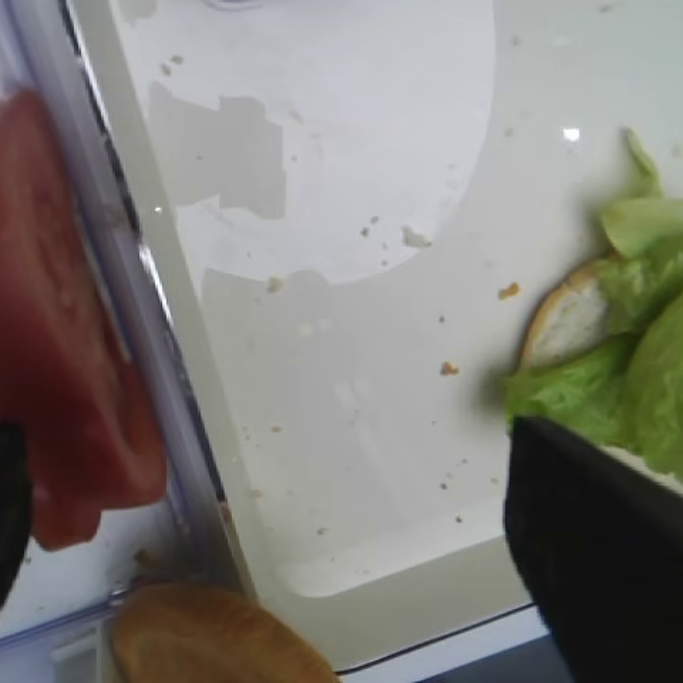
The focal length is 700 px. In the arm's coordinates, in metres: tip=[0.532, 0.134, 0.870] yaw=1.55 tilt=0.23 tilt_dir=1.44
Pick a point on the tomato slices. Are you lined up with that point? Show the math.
Tomato slices: at (7, 315)
Going straight down, the gripper lands at: (196, 293)
Offset right in the image ≈ -0.041 m
Offset up in the image ≈ 0.028 m (as if seen from straight overhead; perspective puts the point's pixel below the landing spot)
Image right, in the arm's axes = (cos(yaw), sin(yaw)) = (cos(1.55), sin(1.55)) = (0.021, 1.000)
Image up, in the arm's axes = (-sin(yaw), cos(yaw)) = (-1.000, 0.021)
Move = offset right × image right + offset up × image up = -0.041 × (0.021, 1.000) + 0.028 × (-1.000, 0.021) = (-0.029, -0.040) m
New position = tip + move = (0.532, 0.134) + (-0.029, -0.040) = (0.503, 0.094) m
Length of the move = √((-0.029)² + (-0.040)²) = 0.049 m
Lined up (within 0.02 m)? 0.049 ≥ 0.02, so no
